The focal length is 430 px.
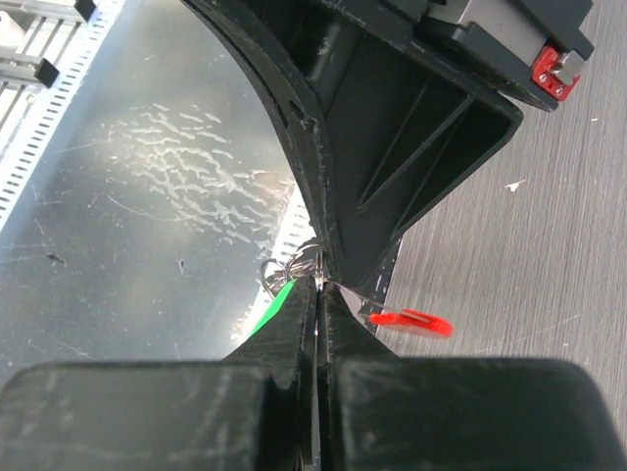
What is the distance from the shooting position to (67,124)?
55.6 centimetres

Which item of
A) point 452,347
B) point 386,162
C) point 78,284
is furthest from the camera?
point 78,284

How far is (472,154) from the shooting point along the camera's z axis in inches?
4.91

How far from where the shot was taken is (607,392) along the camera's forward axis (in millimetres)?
371

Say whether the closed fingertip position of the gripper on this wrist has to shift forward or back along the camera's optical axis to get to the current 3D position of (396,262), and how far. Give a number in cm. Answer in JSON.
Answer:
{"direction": "forward", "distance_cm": 29.0}

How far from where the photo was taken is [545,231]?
1.393 feet

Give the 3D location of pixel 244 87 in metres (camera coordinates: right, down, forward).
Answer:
(-0.085, -0.184, 0.532)

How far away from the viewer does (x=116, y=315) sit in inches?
18.23

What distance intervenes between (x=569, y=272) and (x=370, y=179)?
37.4 centimetres

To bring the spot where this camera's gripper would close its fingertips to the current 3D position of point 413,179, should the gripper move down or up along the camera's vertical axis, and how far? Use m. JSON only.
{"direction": "up", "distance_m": 0.038}

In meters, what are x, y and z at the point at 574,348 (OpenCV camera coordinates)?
(0.246, 0.106, 0.387)

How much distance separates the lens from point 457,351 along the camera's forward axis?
15.83 inches

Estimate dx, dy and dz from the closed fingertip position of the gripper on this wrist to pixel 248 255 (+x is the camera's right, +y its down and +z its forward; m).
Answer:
(-0.072, 0.002, 0.313)

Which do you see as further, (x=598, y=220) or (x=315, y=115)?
(x=598, y=220)

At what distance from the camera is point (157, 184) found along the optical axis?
0.506 meters

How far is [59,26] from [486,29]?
714 mm

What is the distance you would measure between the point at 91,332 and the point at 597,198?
55.3cm

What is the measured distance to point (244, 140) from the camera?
19.97 inches

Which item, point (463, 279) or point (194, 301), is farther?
point (194, 301)

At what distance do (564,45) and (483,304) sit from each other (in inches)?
13.97

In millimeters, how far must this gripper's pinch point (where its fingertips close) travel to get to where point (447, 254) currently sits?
315

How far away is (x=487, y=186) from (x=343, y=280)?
13.93 inches

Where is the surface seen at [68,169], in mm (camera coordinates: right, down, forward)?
(-304, -82, 533)

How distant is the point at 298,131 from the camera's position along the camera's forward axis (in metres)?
0.107

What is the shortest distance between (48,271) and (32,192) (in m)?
0.110

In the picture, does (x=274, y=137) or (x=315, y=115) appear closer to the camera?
(x=315, y=115)

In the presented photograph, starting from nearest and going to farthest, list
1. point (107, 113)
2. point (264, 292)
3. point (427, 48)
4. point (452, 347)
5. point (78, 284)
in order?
point (427, 48) < point (452, 347) < point (264, 292) < point (78, 284) < point (107, 113)
